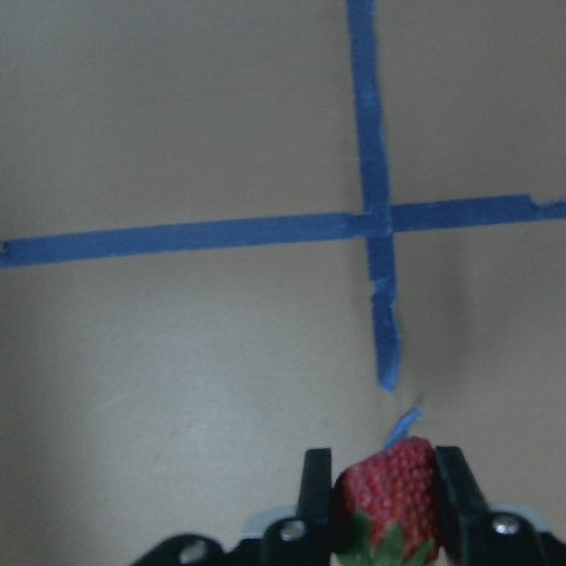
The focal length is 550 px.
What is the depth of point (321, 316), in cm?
20.0
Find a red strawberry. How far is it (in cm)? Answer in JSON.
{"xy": [384, 492], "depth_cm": 13.7}
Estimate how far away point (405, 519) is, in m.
0.133
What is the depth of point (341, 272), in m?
0.197
